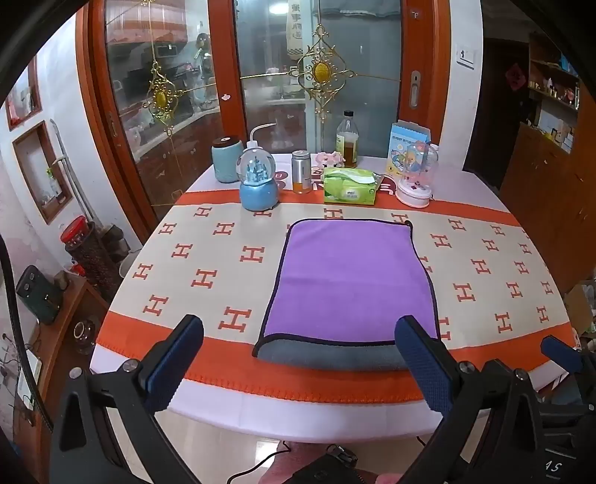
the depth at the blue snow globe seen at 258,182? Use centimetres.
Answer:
52.5
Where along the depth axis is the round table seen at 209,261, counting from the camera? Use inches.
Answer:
18.0
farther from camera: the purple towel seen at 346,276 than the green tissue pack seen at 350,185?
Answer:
Nope.
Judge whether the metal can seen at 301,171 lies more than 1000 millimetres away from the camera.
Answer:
Nope.
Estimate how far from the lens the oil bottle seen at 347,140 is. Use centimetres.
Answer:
66.1
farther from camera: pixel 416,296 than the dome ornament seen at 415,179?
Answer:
Nope.
